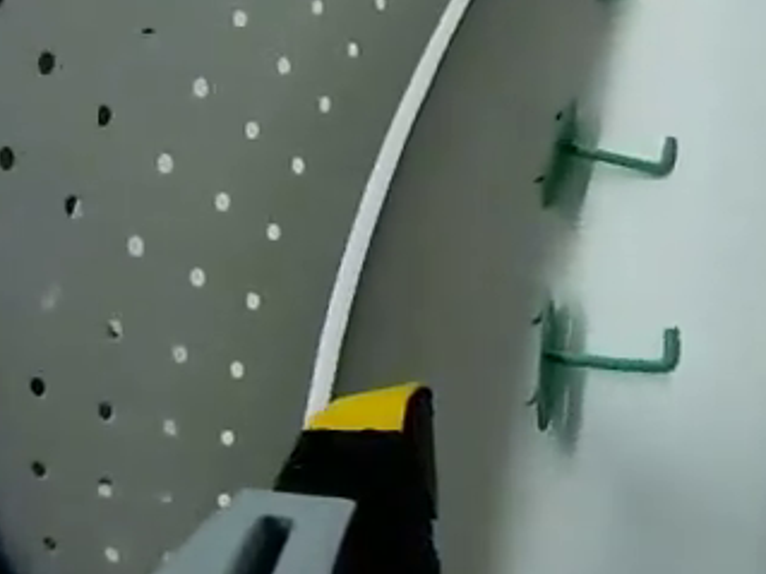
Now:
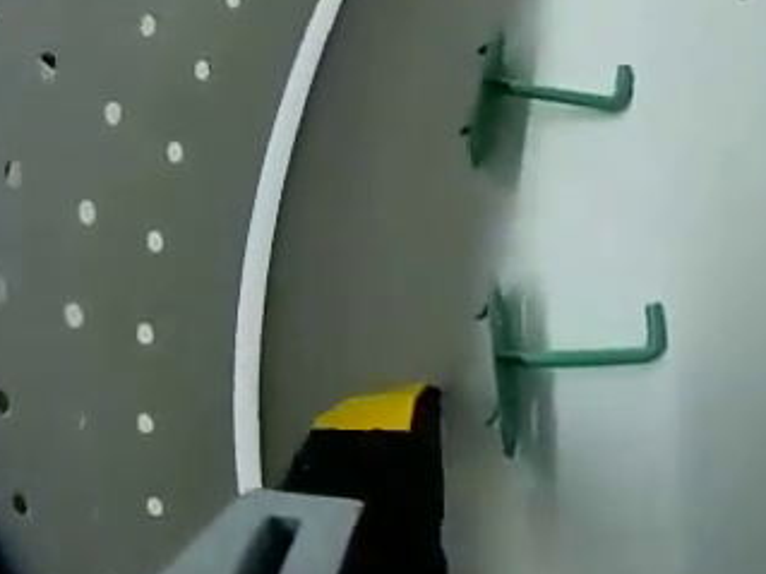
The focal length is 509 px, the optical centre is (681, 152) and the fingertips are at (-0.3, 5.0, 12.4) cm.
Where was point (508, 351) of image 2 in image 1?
[553, 350]
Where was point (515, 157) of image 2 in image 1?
[577, 204]
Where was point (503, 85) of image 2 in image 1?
[572, 147]
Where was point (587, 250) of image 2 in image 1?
[627, 281]
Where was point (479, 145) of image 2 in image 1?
[549, 191]
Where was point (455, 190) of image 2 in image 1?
[528, 222]
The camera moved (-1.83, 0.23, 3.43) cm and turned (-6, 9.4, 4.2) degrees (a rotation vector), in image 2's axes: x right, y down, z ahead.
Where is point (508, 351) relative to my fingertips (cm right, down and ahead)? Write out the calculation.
In image 1: (553, 350)
Lens distortion: noticeable, but triangulation still works here
Corrected for the turn = (553, 350) rotated by (6, -9.4, -4.2) degrees = (480, 311)
Disparity in y = 311 - 351 = -40 px
Pixels from centre = 311 - 152 = 159 px
Depth = (focal length * move down - pixels from centre * move ahead) / disparity = (509 * 0.23 - 159 * 3.43) / (-40) = (117.07 - 545.37) / (-40) = -428.3 / (-40) = 10.7 cm
Right of the camera: about -4.0 cm
Down from the camera: about 4.6 cm
From the fingertips = (right, down, depth) - fingertips = (-4.0, 4.6, 10.7) - (-0.3, 5.0, 12.4) = (-3.7, -0.4, -1.7) cm
Would closing now pinch that exact spot? maybe
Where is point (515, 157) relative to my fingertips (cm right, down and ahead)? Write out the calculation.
In image 1: (577, 204)
Lens distortion: too large to triangulate
Estimated depth: about 14.1 cm
Right of the camera: about -4.8 cm
Down from the camera: about 0.2 cm
From the fingertips = (right, down, depth) - fingertips = (-4.8, 0.2, 14.1) - (-0.3, 5.0, 12.4) = (-4.5, -4.8, 1.7) cm
Would closing now pinch that exact spot? no
